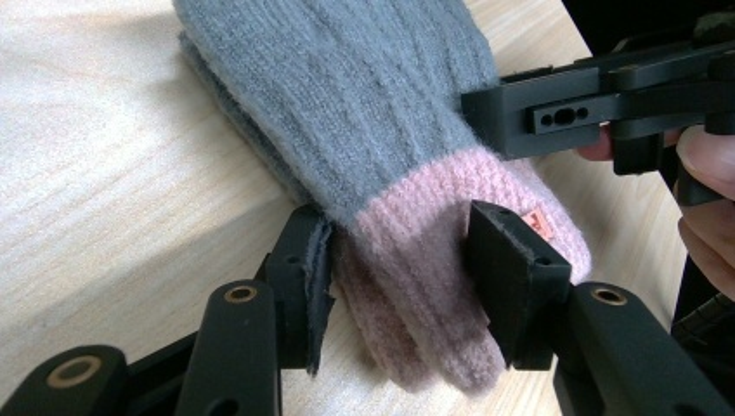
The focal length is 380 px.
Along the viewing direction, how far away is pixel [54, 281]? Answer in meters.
Around 0.077 m.

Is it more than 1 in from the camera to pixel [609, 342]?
Yes.

